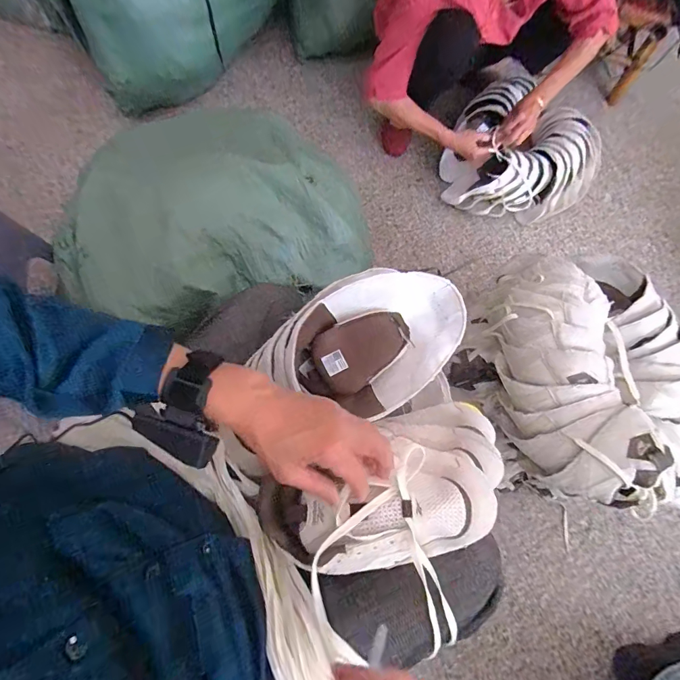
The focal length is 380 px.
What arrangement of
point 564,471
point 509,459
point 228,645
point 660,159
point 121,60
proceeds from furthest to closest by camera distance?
point 660,159
point 121,60
point 509,459
point 564,471
point 228,645

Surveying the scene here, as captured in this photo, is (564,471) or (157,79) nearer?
(564,471)

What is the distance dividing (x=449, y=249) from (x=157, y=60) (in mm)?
961

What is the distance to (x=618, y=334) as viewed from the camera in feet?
2.009

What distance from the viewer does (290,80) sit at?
3.869ft

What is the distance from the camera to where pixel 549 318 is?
57.4 centimetres

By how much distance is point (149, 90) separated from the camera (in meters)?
1.133

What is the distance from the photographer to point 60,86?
1.144 meters

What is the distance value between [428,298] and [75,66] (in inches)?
54.19

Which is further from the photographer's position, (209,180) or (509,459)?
(509,459)

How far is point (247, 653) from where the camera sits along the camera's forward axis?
35.4 cm

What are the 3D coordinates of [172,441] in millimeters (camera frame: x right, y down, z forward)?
(-142, 87, 323)

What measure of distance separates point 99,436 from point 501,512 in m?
0.793

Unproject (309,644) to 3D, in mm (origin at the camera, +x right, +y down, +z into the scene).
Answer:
(-30, 294, 366)

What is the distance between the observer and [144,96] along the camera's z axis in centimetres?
114.5

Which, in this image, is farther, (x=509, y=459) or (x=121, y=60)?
(x=121, y=60)

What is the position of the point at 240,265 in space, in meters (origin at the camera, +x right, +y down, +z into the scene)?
(-0.166, -0.124, 0.636)

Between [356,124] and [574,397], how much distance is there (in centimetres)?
96.5

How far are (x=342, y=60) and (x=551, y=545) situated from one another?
1416mm

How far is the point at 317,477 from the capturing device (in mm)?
338

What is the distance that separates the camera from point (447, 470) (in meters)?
0.388

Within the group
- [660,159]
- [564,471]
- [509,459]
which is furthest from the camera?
[660,159]

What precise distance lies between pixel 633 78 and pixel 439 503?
151.6cm
